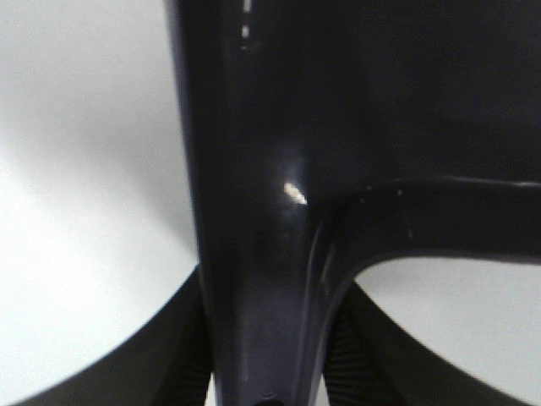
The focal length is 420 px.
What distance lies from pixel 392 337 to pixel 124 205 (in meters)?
0.091

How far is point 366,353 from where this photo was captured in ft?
0.248

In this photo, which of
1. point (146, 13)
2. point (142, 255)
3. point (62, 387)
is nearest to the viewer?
point (62, 387)

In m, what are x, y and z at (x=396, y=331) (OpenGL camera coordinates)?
(0.025, -0.029, -0.083)

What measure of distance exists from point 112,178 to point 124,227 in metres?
0.022

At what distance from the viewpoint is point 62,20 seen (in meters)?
0.098

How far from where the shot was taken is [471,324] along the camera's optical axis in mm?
161

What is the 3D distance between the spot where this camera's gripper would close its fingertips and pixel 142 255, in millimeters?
54

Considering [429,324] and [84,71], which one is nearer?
[84,71]

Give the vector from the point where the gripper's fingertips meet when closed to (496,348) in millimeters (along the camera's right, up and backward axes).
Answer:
(91, -34, -48)

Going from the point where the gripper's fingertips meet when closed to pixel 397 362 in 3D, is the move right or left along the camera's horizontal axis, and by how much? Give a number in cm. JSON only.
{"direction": "right", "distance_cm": 2.2}

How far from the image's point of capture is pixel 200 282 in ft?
0.335

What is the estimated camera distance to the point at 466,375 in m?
0.069

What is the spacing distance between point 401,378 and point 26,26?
10.8cm

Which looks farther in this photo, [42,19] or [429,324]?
[429,324]

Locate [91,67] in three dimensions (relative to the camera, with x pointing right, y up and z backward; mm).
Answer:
(-44, 29, -104)

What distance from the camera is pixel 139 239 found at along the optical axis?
14.5 cm

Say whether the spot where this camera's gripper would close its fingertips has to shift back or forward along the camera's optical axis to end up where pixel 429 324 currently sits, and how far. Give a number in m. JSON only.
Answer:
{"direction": "forward", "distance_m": 0.044}

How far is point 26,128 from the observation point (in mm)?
118

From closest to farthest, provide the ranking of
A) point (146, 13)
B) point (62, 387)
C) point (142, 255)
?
1. point (62, 387)
2. point (146, 13)
3. point (142, 255)

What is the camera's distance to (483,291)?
148mm

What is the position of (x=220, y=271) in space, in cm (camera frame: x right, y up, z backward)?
(-1.6, -2.9, -13.9)

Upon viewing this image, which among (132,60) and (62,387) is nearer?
(62,387)

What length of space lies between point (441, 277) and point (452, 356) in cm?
5.2

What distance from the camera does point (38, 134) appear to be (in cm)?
12.0

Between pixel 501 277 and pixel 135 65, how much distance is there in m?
0.133

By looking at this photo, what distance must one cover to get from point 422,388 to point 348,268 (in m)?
0.080
